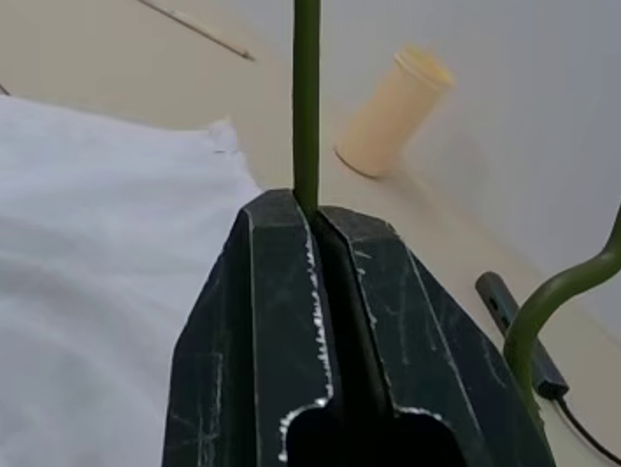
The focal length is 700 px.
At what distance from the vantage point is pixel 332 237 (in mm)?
82

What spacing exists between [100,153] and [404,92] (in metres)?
0.295

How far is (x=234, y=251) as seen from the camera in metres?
0.077

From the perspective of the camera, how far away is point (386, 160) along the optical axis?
629 mm

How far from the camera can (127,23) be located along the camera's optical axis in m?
0.592

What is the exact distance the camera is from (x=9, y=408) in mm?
266

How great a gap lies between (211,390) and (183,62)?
561 millimetres

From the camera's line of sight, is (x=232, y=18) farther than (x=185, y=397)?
Yes

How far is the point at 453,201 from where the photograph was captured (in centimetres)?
69.8

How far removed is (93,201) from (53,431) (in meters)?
0.141

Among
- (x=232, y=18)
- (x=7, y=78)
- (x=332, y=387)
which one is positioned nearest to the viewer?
(x=332, y=387)

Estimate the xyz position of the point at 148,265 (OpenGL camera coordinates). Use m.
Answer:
(-0.085, -0.017, -0.360)

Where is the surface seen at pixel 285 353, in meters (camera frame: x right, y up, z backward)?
(-0.002, -0.011, -0.063)

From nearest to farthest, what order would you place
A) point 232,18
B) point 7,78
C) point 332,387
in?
point 332,387 → point 7,78 → point 232,18

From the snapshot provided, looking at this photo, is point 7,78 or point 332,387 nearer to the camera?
point 332,387

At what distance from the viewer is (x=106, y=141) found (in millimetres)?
408

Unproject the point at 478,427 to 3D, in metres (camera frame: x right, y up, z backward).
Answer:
(0.014, -0.016, -0.061)

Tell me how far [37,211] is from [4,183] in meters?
0.023

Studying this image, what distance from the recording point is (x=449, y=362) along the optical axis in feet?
0.215

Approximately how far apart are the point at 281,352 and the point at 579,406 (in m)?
0.526

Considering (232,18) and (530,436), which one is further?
(232,18)

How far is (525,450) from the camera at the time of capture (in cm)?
6.2

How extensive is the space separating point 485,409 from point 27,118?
0.375 meters
